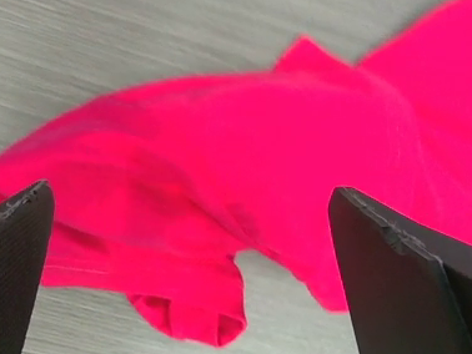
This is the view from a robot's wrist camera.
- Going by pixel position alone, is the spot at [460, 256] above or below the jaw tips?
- below
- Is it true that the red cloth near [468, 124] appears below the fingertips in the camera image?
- no
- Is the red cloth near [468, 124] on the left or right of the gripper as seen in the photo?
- right
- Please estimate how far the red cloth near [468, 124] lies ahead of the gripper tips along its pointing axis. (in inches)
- about 5.5 inches
